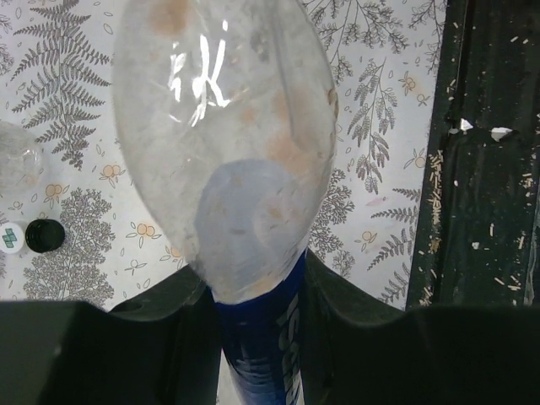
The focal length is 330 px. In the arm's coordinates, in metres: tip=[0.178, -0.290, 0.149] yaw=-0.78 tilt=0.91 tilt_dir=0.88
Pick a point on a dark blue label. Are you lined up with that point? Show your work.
Dark blue label: pixel (261, 349)
Where the gripper would land if lowered straight down: (260, 245)
Offset right in the picture ≈ 0.007 m
Offset up in the picture ≈ -0.025 m
Picture right, in the arm's axes = (cos(yaw), sin(yaw)) = (cos(-0.78), sin(-0.78)) = (0.711, -0.703)
Picture up, in the arm's axes = (-sin(yaw), cos(yaw)) = (0.703, 0.711)
Move = offset right × picture right + offset up × picture up = 0.007 × (0.711, -0.703) + (-0.025) × (0.703, 0.711) = (-0.013, -0.023) m
Goal = tip + move = (0.178, -0.290) + (-0.013, -0.023) = (0.165, -0.313) m
Distance to move = √((-0.013)² + (-0.023)²) = 0.026 m
Lined up (within 0.02 m)? 0.026 ≥ 0.02, so no
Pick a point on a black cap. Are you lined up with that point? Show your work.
Black cap: pixel (45, 234)
Where the gripper would land if lowered straight down: (260, 245)
Offset right in the picture ≈ -0.213 m
Offset up in the picture ≈ -0.005 m, ignoring height (the point only appears above the landing spot because of the viewpoint)
Picture right, in the arm's axes = (cos(yaw), sin(yaw)) = (cos(-0.78), sin(-0.78)) = (0.711, -0.703)
Picture up, in the arm's axes = (-sin(yaw), cos(yaw)) = (0.703, 0.711)
Move = offset right × picture right + offset up × picture up = -0.213 × (0.711, -0.703) + (-0.005) × (0.703, 0.711) = (-0.155, 0.146) m
Goal = tip + move = (0.178, -0.290) + (-0.155, 0.146) = (0.023, -0.144) m
Distance to move = √((-0.155)² + 0.146²) = 0.213 m
Lined up (within 0.02 m)? 0.213 ≥ 0.02, so no
